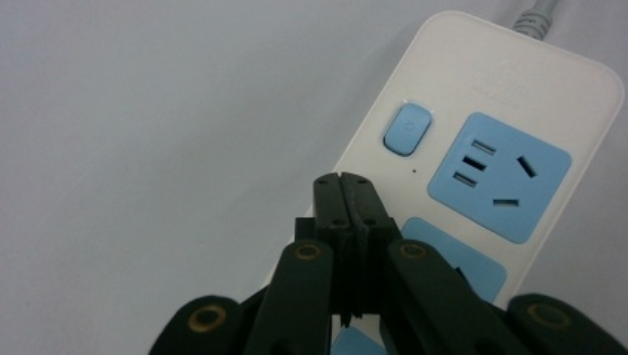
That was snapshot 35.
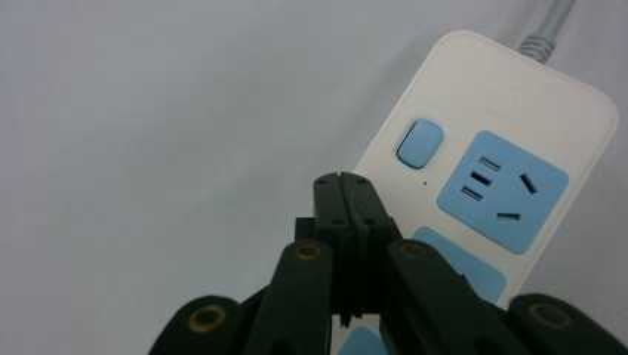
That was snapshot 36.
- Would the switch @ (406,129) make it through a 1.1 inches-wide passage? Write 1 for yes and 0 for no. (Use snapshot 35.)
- 1
